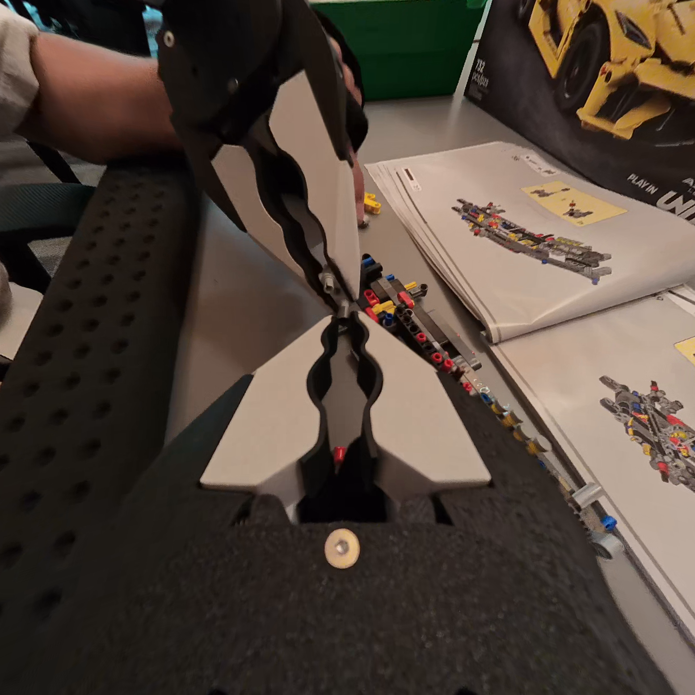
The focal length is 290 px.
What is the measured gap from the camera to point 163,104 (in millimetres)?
267

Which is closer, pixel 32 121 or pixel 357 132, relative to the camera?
pixel 357 132

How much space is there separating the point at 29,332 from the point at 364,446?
251mm

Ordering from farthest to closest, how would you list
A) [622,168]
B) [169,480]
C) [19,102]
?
[622,168] → [19,102] → [169,480]

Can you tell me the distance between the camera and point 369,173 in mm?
338

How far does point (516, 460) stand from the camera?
2.68 inches

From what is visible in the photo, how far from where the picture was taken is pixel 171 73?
0.477 ft

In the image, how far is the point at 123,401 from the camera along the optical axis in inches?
6.75

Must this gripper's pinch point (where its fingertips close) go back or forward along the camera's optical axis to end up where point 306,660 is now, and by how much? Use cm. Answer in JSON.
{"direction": "back", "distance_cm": 11.4}

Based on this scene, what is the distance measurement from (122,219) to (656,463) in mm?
429

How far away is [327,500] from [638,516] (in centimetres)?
16.9

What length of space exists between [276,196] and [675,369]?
0.945 ft

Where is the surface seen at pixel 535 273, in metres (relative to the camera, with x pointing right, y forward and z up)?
(0.153, 0.237, 0.060)

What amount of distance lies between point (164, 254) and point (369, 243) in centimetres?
17.6

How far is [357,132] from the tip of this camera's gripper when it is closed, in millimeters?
99

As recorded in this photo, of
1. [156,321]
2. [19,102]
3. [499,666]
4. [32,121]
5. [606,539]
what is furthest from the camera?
[32,121]

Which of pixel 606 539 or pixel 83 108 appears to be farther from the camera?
pixel 83 108

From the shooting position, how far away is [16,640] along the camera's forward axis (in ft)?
0.39

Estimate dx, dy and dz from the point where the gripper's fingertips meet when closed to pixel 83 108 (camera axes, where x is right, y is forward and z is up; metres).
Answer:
(-0.239, 0.113, 0.202)

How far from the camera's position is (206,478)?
65mm

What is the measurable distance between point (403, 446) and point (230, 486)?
4.0 cm

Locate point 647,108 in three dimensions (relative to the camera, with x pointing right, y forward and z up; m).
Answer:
(0.278, 0.271, 0.222)

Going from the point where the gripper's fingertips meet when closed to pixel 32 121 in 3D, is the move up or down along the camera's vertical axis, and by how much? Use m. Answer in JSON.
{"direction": "up", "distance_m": 0.196}

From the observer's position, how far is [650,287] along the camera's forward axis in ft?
0.74

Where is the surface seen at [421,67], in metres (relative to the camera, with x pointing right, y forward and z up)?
(0.105, 0.414, 0.397)

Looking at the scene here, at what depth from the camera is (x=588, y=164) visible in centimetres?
32.7

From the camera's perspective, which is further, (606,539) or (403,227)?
(403,227)
